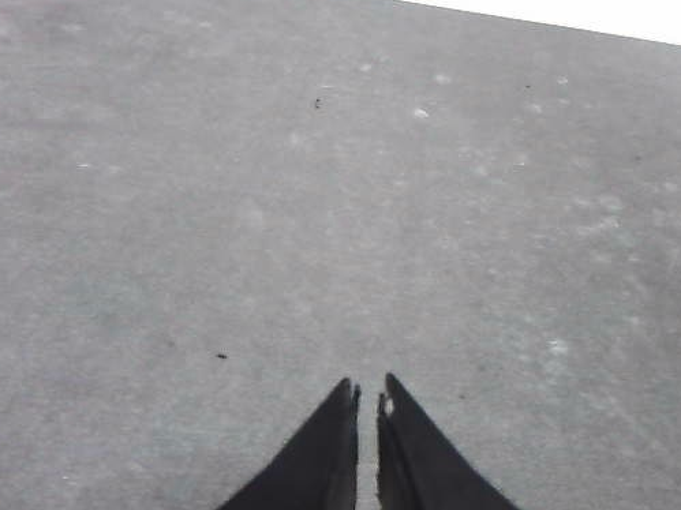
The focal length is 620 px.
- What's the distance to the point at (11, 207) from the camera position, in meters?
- 0.323 m from the camera.
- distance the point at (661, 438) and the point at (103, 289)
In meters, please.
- Close to 0.248 m.
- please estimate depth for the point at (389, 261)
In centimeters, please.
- Close to 32.4 cm.
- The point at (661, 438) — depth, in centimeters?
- Close to 25.3 cm.
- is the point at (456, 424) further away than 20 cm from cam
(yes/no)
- yes
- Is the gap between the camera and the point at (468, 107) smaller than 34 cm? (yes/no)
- no
